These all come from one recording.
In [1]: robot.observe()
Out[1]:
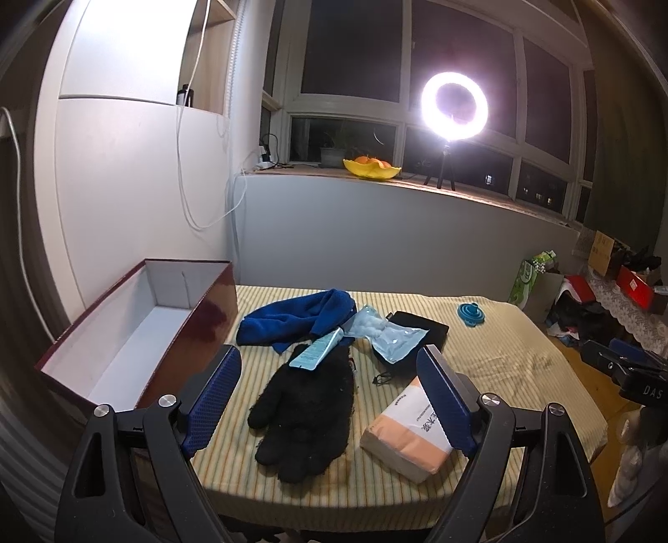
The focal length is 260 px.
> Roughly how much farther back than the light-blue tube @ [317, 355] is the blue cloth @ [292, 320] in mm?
approx. 62 millimeters
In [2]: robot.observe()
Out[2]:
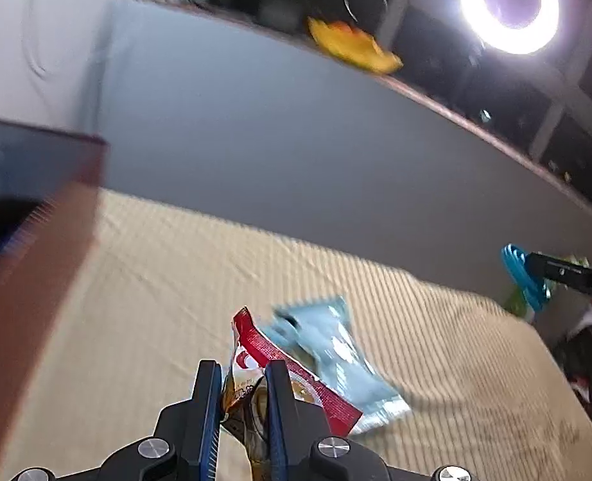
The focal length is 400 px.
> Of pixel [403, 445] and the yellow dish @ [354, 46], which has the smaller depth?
pixel [403, 445]
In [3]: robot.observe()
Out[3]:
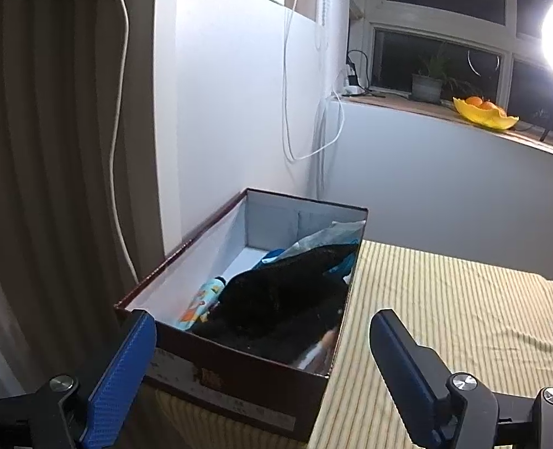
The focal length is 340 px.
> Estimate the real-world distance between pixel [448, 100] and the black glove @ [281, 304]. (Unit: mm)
approx. 1351 millimeters
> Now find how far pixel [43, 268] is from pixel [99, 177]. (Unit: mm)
approx. 129 millimeters
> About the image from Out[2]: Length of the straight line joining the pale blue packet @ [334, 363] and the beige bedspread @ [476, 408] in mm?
approx. 158 millimeters
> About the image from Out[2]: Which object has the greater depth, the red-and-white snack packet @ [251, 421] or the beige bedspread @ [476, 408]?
the beige bedspread
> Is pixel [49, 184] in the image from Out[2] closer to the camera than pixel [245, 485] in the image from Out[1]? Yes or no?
no
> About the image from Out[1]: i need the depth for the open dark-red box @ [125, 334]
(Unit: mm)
approx. 321 millimeters
